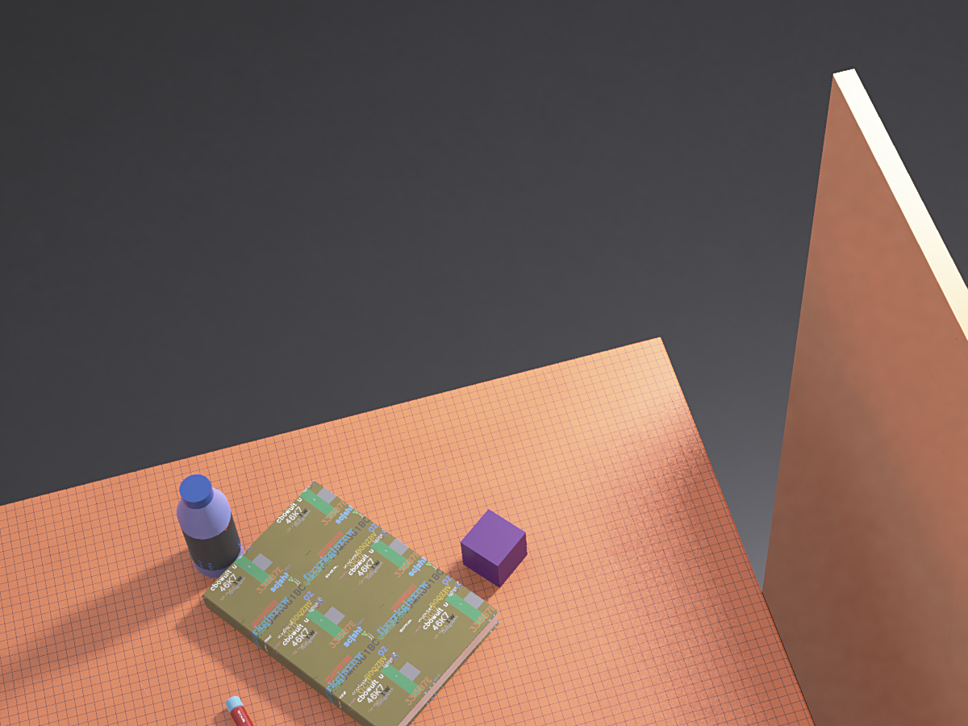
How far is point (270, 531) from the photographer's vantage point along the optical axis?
1920mm

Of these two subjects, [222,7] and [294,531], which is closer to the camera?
[294,531]

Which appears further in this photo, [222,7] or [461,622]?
[222,7]

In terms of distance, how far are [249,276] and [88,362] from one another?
271mm

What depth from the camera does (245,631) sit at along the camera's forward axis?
6.132ft

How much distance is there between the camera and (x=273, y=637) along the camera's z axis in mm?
1855

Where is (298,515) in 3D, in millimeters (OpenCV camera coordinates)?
(-180, 148, 1928)

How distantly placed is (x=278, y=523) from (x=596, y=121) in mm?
1350

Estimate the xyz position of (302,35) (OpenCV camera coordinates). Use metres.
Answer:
(-0.296, -0.535, 3.243)

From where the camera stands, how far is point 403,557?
1896 mm

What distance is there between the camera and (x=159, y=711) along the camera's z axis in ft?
6.056

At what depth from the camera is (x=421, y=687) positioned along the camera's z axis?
5.968 feet

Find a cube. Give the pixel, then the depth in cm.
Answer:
[494, 548], 187.4 cm

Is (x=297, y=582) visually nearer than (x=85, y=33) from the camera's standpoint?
Yes

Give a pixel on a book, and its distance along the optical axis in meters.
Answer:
(352, 610), 1.867 meters

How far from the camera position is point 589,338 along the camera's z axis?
2.877 m

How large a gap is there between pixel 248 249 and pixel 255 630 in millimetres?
1224

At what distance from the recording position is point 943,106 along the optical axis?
3088 millimetres

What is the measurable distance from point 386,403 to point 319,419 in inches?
3.85
